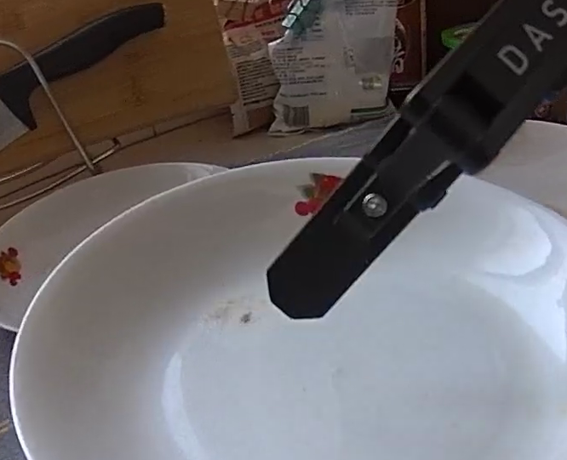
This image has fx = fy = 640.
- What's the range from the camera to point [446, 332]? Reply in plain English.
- It's about 7 in away.
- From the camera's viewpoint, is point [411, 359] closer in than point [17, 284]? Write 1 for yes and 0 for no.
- 1
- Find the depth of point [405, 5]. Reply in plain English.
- It's roughly 21 in from the lens.
